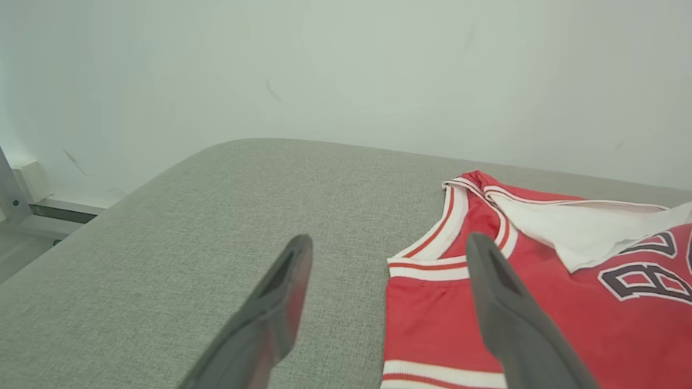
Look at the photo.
The jersey located at (x=624, y=312) is at a depth of 8.2 inches.
Point (x=78, y=265) appears at a camera distance of 11.9 inches.
The jersey located at (x=624, y=312) and point (x=43, y=170) are 43.7 inches apart.
